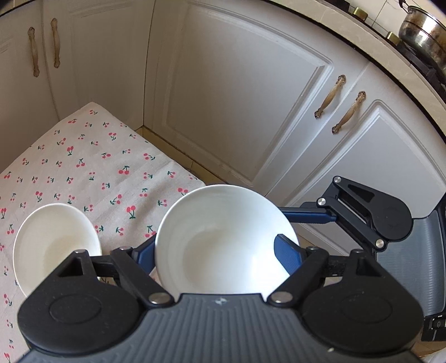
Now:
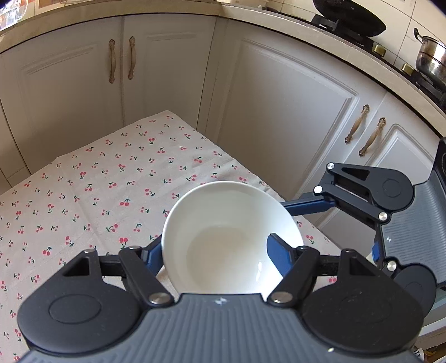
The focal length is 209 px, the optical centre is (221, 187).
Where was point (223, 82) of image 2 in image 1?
[168, 52]
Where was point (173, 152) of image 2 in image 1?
[94, 164]
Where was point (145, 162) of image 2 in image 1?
[63, 183]
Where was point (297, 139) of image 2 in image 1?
[256, 113]
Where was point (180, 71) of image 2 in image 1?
[117, 46]
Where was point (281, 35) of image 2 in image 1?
out of view
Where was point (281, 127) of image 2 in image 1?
[237, 100]
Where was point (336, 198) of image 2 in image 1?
moved
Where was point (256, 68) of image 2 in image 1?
[206, 33]
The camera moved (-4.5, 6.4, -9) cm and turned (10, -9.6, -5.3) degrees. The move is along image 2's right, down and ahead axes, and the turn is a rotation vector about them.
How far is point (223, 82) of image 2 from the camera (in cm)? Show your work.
Same point in image 1: (168, 52)
Lens distortion: too large to triangulate
Depth ≈ 75.3 cm
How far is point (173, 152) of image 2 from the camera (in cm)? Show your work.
Same point in image 1: (94, 164)
Lens distortion: too large to triangulate
Depth ≈ 37.5 cm
